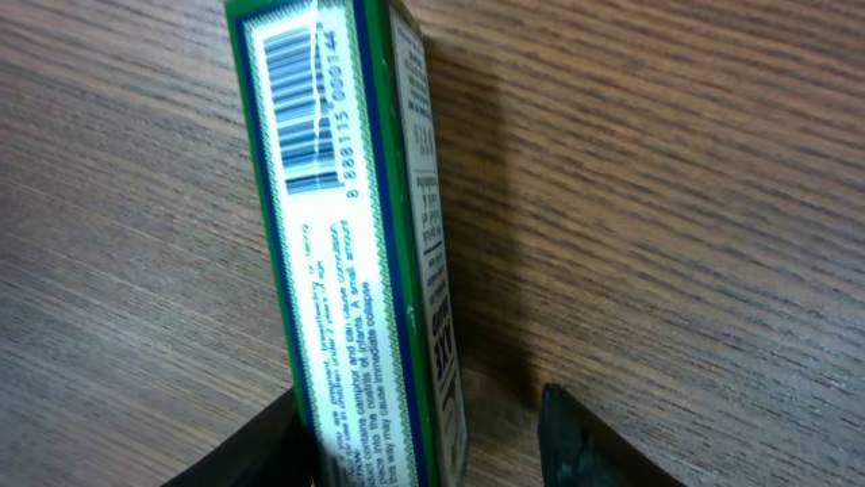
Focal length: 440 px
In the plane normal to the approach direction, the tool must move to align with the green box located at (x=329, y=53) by 1.4cm to the left and 7.0cm up.
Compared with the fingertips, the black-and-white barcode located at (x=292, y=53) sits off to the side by 1.9cm to the left.
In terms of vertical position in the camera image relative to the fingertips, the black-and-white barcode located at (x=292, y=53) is further up.
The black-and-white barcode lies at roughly 6.2cm from the camera.
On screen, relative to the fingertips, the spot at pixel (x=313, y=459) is lower.
